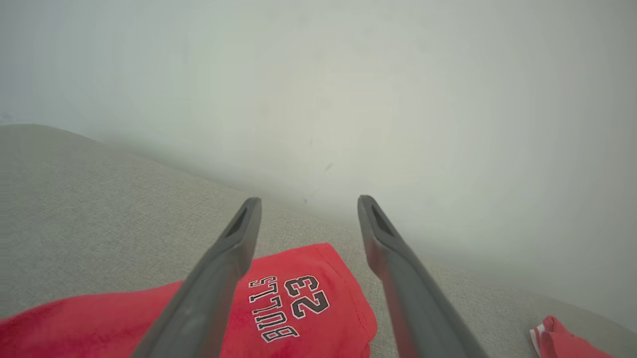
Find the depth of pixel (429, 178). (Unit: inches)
15.2 in

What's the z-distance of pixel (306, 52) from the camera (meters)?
0.349 m

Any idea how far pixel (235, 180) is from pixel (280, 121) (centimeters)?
17.8 cm

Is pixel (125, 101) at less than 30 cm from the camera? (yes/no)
no

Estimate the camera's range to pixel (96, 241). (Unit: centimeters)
23.9 cm

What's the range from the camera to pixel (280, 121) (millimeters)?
416 mm

